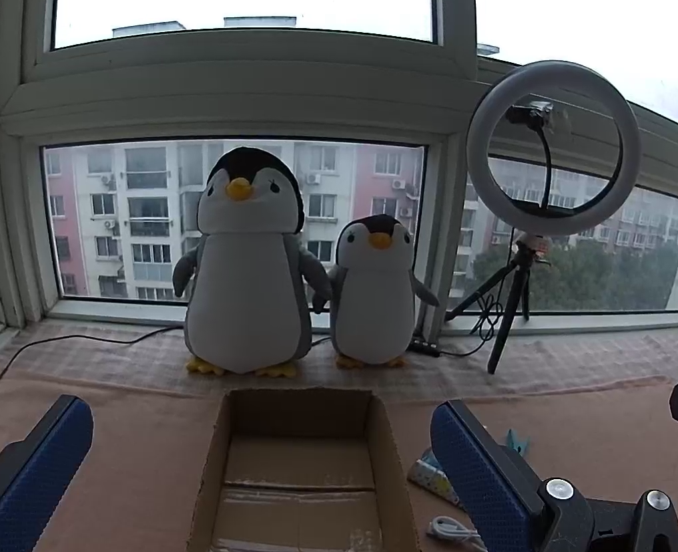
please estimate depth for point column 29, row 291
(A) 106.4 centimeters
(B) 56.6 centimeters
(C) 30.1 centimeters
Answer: (B) 56.6 centimeters
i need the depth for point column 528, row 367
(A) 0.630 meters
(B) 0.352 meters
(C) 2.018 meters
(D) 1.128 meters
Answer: (A) 0.630 meters
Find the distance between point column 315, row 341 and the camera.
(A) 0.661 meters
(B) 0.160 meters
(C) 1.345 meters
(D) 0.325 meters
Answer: (A) 0.661 meters
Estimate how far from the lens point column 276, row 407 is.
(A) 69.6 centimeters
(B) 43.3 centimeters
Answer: (B) 43.3 centimeters
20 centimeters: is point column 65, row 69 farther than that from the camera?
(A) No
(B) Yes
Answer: (B) Yes
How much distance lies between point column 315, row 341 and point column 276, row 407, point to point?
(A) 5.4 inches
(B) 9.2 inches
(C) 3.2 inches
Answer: (B) 9.2 inches
